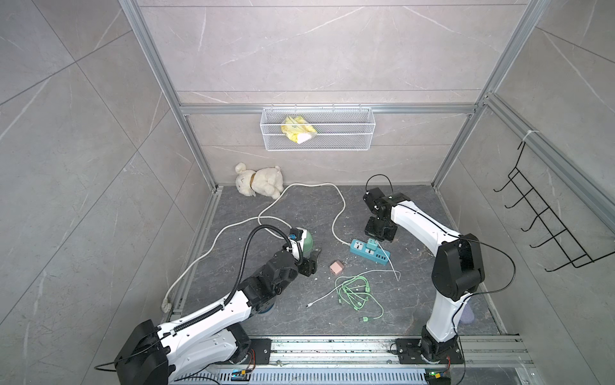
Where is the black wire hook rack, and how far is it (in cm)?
(578, 257), 59.3 cm
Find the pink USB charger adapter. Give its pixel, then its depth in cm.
(336, 267), 92.0 cm
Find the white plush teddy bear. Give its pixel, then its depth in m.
(265, 181), 1.123 m
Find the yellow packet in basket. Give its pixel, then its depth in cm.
(297, 128), 86.6 cm
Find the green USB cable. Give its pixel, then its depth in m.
(352, 292), 0.822 m
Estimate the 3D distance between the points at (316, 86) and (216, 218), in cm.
73.0
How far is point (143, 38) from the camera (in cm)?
74.4
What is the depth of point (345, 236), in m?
1.03
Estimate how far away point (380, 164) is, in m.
1.19
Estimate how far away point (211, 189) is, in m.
1.26
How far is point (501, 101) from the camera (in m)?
0.83
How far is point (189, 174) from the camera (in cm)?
105.9
